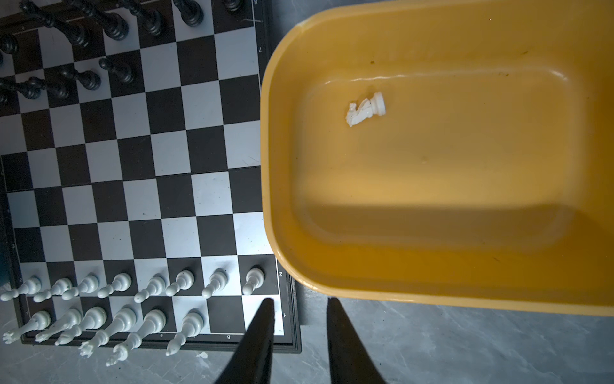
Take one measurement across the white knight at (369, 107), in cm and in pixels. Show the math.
Real size ≈ 3.1 cm
Endpoints: (346, 116), (384, 102)
Apparent size = √((384 - 346)² + (116 - 102)²) = 40 px
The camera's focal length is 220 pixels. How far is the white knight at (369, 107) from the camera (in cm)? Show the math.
Distance = focal length · real size / apparent size = 220 · 3.1 / 40 = 17.1 cm
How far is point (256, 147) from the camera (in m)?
0.185
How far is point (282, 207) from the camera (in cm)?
16.1
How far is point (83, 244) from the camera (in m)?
0.217
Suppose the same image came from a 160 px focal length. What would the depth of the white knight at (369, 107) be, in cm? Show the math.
Distance = focal length · real size / apparent size = 160 · 3.1 / 40 = 12.4 cm
